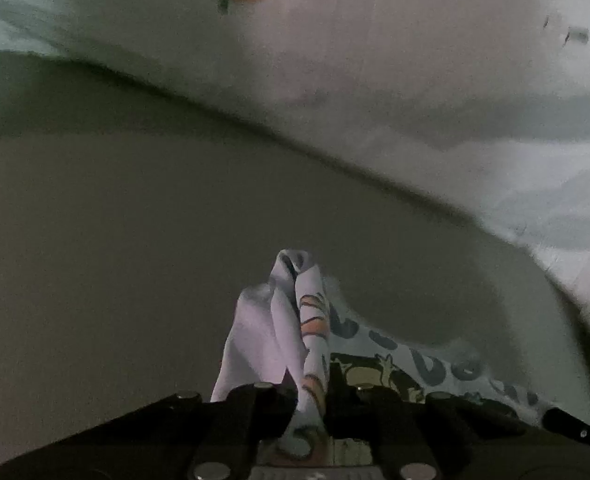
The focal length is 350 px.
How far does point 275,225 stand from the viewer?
313 mm

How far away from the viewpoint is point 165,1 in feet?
0.946

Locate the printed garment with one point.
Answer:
(301, 322)

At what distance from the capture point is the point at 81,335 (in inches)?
7.41

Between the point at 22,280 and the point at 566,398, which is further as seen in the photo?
the point at 566,398

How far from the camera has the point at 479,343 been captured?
0.327m

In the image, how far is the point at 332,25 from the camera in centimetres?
29.4

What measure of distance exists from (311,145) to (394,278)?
0.582 ft

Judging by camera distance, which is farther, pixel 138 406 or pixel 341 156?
pixel 341 156

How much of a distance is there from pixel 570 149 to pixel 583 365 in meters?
0.357

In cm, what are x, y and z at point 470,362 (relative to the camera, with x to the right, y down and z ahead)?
(17.5, 11.9, 30.0)

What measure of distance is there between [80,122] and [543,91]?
503mm

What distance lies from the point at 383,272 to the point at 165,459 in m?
0.297

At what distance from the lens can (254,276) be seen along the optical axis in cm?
27.1

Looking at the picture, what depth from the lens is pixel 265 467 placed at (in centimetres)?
5.7

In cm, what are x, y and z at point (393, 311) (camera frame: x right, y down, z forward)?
(9.0, 6.5, 30.6)

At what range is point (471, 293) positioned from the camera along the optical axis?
0.374 metres

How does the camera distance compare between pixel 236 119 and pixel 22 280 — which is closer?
pixel 22 280
